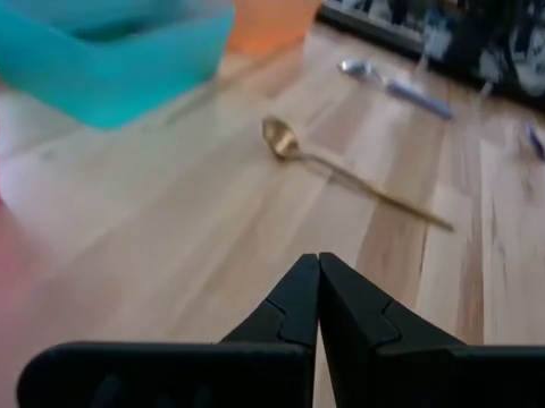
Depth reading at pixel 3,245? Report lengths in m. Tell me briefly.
Pixel 3,245 is at a depth of 0.189 metres.
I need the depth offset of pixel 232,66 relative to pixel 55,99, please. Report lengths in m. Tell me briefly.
Compared with pixel 55,99, pixel 232,66 is farther from the lens by 0.145 metres.
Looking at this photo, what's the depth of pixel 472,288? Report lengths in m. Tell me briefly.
Pixel 472,288 lies at roughly 0.243 metres from the camera.
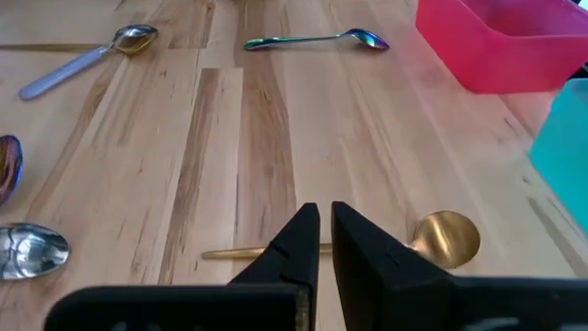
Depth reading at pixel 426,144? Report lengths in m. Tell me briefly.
Pixel 426,144 is at a depth of 0.287 metres.
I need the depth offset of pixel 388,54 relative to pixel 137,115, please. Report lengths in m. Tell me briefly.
Compared with pixel 137,115, pixel 388,54 is farther from the lens by 0.090 metres.
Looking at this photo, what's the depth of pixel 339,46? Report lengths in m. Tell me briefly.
Pixel 339,46 lies at roughly 0.392 metres from the camera.
